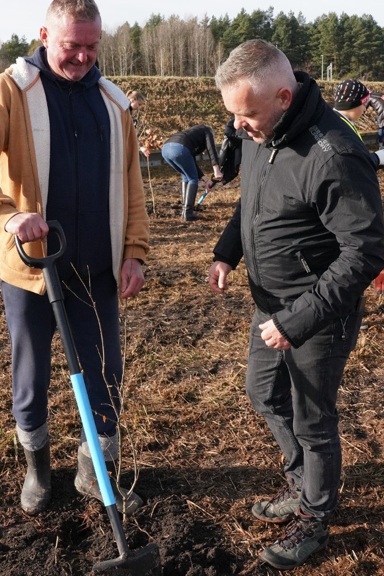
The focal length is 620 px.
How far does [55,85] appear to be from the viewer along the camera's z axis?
253 cm

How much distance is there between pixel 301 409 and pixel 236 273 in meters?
4.12

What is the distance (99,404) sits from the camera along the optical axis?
2.90 metres

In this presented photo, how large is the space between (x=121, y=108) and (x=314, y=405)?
58.4 inches

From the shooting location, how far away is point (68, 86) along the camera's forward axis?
2.55 metres

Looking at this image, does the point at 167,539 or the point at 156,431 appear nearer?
the point at 167,539

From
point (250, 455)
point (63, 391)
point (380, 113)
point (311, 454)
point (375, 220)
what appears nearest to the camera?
point (375, 220)

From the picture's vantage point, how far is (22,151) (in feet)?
8.07

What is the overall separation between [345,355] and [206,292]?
3.65 m

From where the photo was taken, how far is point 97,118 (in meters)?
2.60

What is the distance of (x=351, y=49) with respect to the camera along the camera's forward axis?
6890cm

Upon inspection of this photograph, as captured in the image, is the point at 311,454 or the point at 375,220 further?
the point at 311,454

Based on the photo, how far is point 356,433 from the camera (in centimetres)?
354

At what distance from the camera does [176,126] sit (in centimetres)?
1995

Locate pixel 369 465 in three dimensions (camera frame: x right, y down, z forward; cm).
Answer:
(91, 91, 323)

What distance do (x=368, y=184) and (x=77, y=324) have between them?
1412 millimetres

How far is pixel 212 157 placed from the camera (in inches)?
342

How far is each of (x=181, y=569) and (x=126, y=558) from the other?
394 millimetres

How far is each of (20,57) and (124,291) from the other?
3.56 ft

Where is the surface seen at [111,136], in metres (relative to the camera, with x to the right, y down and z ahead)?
(-0.35, -0.65, 2.65)

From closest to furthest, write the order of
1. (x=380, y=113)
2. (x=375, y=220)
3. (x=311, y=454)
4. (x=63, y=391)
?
1. (x=375, y=220)
2. (x=311, y=454)
3. (x=63, y=391)
4. (x=380, y=113)

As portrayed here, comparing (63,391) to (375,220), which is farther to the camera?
(63,391)

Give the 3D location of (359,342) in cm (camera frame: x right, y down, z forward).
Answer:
(125, 41, 467)
